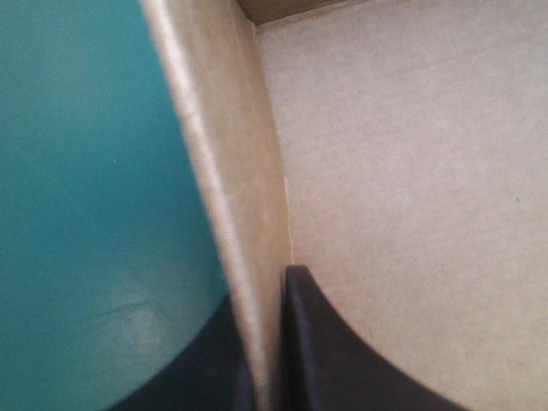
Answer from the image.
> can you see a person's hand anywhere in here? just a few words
no, no hand in view
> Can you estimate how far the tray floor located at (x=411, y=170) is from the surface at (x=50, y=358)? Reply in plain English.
Straight-line distance, the surface at (x=50, y=358) to the tray floor located at (x=411, y=170): 0.172 m.
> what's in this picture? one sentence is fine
a close-up of the edge of a tan, cardboard-like box or tray on a teal surface, with dark, blurry gripper tips at the bottom.
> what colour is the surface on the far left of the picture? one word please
teal
